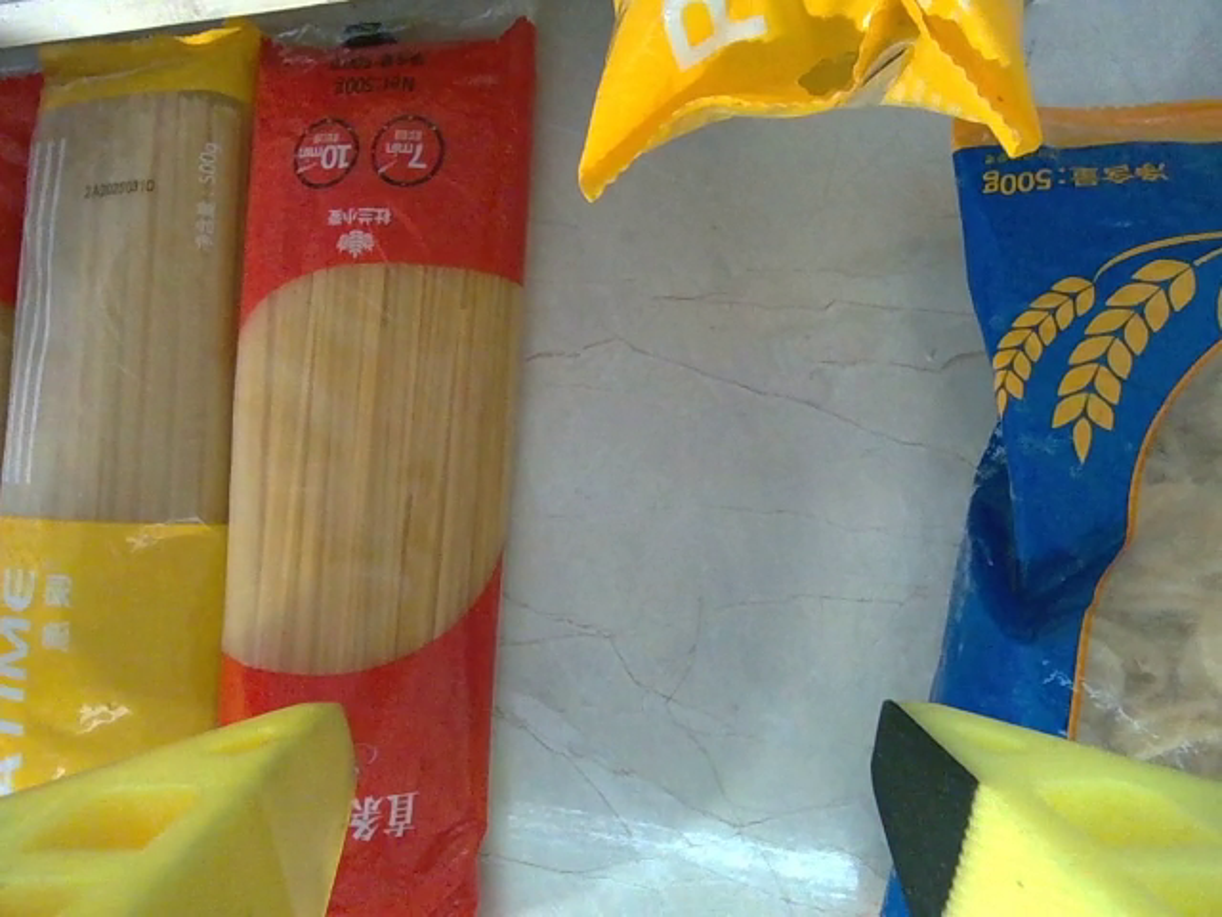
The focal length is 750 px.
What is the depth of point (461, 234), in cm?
20.6
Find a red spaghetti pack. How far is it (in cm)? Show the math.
Position in the image: (384, 268)
Edge pixels: (235, 454), (503, 473)
Span in pixels = sqrt((503 - 235)^2 + (473 - 454)^2) = 269 px
Physical span: about 7.7 cm
Distance from the camera = focal length * physical span / span in pixels = 750 * 7.7 / 269 = 21.5 cm
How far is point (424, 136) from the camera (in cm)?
20.7
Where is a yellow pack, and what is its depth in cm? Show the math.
Position in the image: (690, 62)
Edge pixels: (596, 100), (1019, 56)
Span in pixels = sqrt((1019 - 596)^2 + (100 - 56)^2) = 425 px
Physical span: about 6.5 cm
Distance from the camera = focal length * physical span / span in pixels = 750 * 6.5 / 425 = 11.5 cm
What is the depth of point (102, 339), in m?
0.224
